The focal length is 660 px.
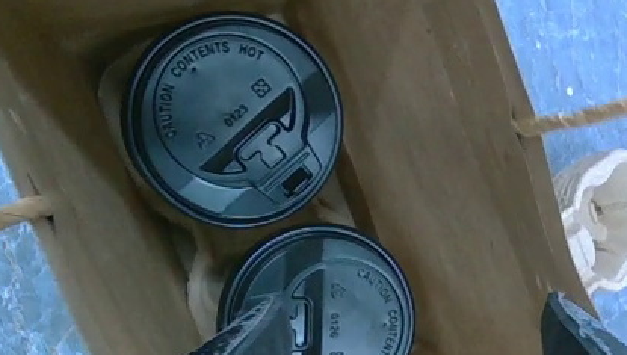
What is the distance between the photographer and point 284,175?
31.9 centimetres

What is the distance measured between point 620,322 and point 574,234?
0.199m

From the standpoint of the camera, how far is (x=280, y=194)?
0.319 meters

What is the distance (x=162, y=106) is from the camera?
0.310m

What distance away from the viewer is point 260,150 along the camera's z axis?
12.54 inches

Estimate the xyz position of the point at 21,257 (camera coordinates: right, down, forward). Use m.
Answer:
(-0.150, 0.043, 0.368)

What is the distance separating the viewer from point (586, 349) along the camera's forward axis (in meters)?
0.102

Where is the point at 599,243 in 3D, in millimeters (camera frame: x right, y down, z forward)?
(248, 57, 536)

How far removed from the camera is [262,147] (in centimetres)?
31.9

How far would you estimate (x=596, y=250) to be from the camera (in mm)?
533

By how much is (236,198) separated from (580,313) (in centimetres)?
21.6

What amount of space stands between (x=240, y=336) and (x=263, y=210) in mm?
202

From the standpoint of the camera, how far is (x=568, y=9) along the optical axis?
1.946 ft

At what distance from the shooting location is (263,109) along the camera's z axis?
31.7 cm

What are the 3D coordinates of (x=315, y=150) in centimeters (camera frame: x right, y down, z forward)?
(0.2, -1.3, 32.2)
